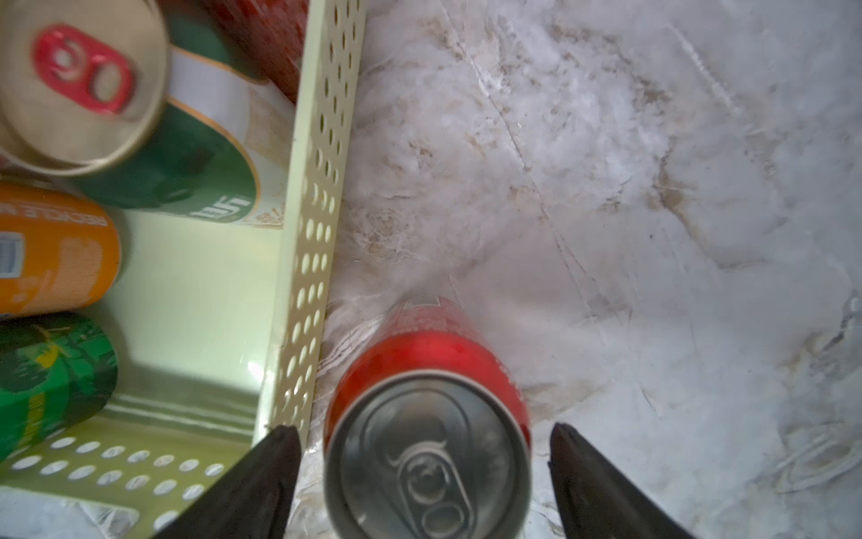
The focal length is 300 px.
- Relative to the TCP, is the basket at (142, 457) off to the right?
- no
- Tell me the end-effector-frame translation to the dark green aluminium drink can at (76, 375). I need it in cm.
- Using the gripper's own axes, the move from the fingertips to the dark green aluminium drink can at (76, 375) is 19.0 cm to the left, 3.4 cm down and 5.8 cm forward.
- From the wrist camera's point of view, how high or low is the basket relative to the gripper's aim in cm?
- According to the wrist camera, the basket sits relative to the claw's center line at 8.0 cm down.
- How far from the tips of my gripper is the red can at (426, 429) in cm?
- The red can at (426, 429) is located 1.9 cm from the end effector's fingertips.
